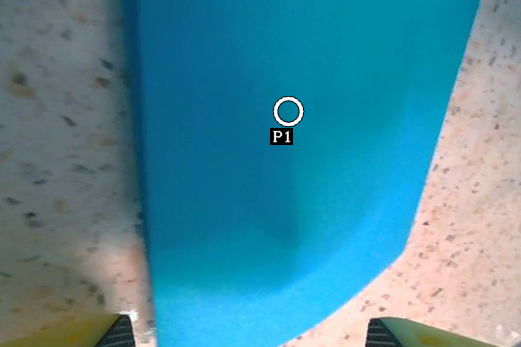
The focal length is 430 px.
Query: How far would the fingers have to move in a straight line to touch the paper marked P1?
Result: Approximately 4.9 cm
